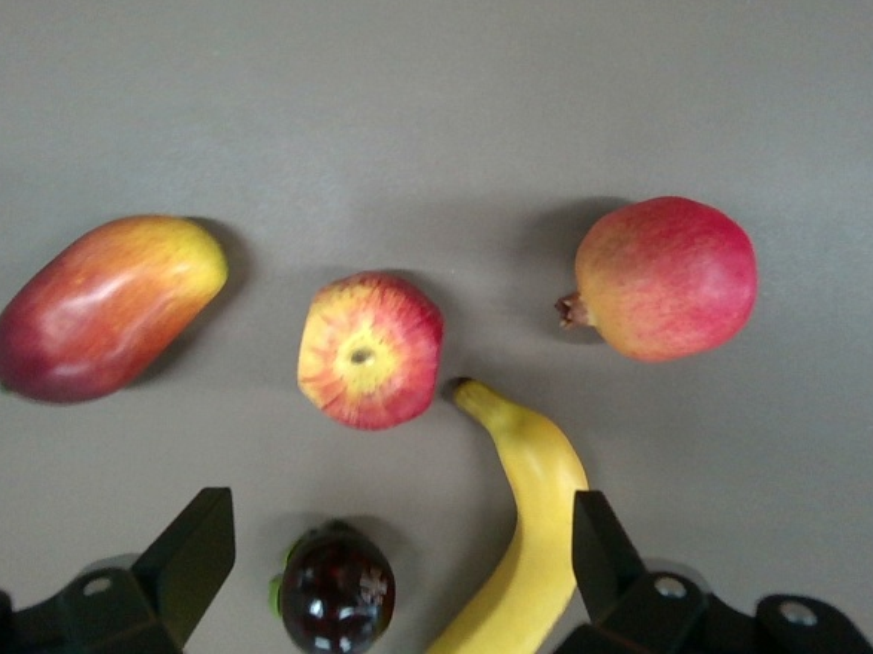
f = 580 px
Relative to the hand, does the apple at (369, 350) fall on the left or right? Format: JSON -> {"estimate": "left"}
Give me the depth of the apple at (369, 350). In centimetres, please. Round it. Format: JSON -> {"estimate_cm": 25}
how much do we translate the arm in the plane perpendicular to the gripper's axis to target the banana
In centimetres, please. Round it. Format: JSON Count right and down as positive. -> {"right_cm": 5, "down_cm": 10}
